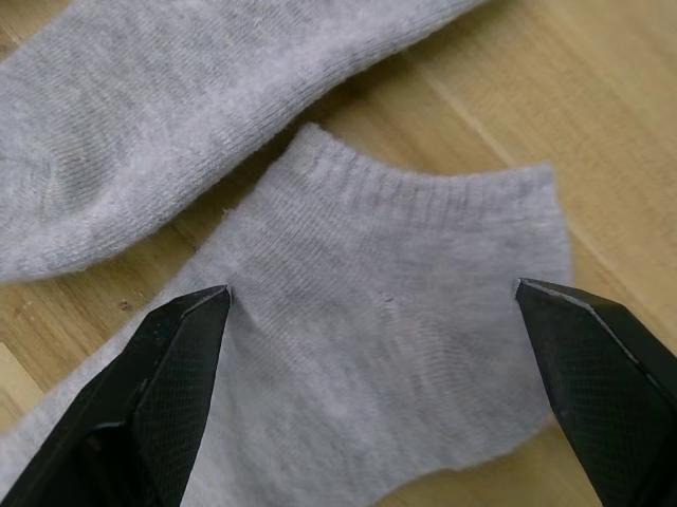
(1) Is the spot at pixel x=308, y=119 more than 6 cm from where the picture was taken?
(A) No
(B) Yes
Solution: B
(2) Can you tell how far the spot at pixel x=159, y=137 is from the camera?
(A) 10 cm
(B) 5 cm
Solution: A
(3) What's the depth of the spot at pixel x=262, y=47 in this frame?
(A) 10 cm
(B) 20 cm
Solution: A
